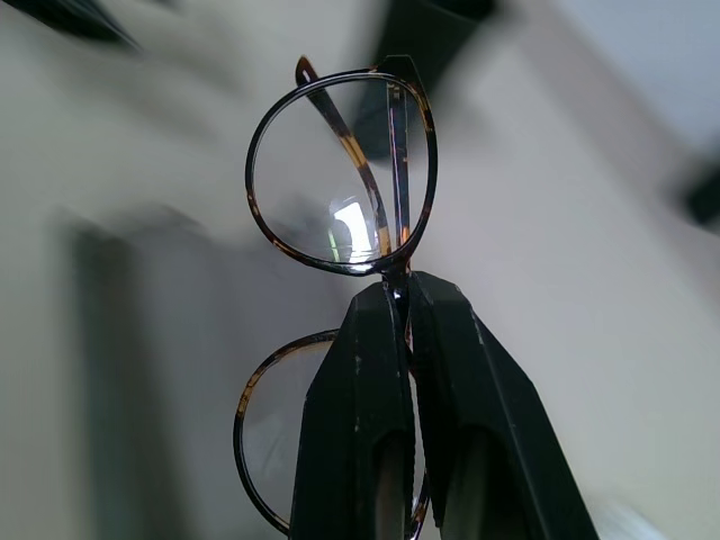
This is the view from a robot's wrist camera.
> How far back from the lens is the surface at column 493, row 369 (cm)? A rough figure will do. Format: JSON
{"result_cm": 7}
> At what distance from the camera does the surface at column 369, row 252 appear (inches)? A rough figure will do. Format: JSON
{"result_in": 4}
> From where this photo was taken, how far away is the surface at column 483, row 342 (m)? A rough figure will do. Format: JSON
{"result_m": 0.07}
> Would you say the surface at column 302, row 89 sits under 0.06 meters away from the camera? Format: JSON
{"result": false}
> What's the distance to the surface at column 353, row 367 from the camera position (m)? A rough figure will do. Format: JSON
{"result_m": 0.07}
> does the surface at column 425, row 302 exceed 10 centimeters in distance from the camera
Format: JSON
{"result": false}
